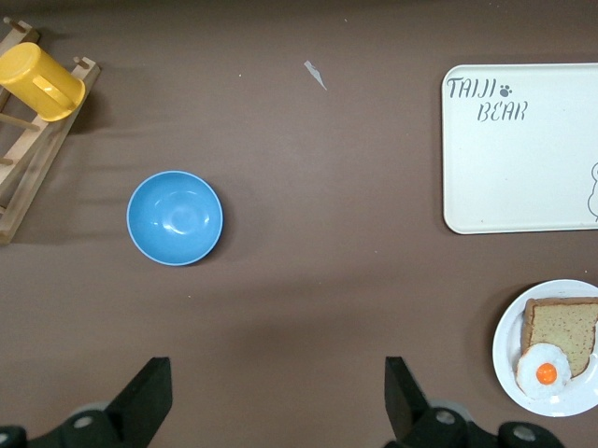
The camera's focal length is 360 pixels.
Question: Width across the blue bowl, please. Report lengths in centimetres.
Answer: 13.3 centimetres.

